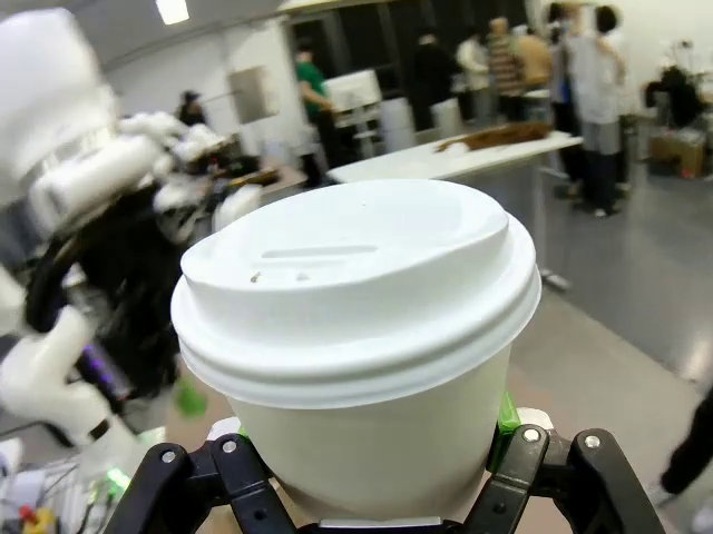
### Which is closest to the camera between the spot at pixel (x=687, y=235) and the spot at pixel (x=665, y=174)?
spot at pixel (x=687, y=235)

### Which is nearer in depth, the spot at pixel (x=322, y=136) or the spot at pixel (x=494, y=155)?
spot at pixel (x=494, y=155)

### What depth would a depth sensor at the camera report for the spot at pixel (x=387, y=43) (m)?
5.91

